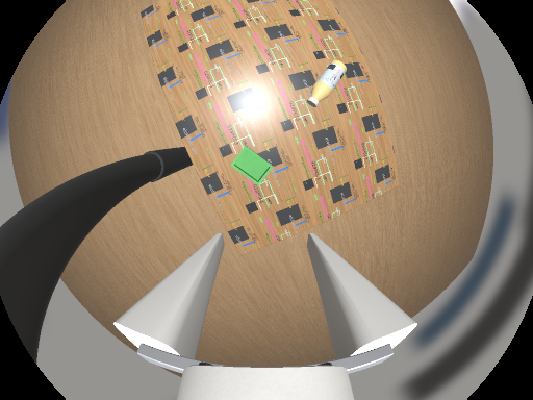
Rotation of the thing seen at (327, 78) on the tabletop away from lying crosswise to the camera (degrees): 56
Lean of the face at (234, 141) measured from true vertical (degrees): 90
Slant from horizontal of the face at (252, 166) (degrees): 0
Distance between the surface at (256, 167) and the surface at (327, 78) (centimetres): 30.4
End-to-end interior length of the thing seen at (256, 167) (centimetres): 7.7
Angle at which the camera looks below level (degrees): 71
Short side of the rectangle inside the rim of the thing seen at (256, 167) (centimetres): 5.0
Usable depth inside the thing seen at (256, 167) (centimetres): 2.2
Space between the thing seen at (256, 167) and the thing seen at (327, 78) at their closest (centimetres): 19.3
